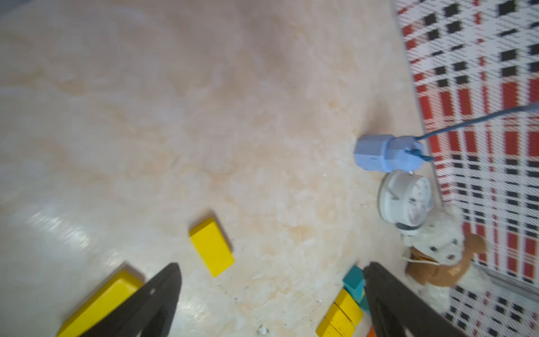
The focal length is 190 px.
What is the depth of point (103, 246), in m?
0.18
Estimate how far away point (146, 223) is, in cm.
19.8
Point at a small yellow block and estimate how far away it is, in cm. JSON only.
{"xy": [206, 235], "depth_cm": 21.7}
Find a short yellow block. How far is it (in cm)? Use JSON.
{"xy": [335, 316], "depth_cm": 35.7}
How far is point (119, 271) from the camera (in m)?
0.19
